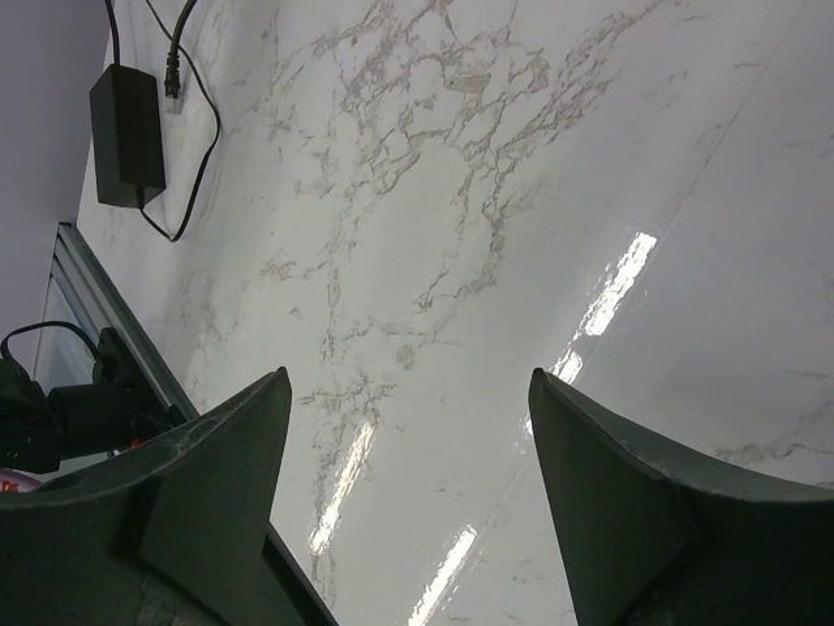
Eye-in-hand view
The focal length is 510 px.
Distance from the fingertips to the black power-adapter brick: 40.2 cm.
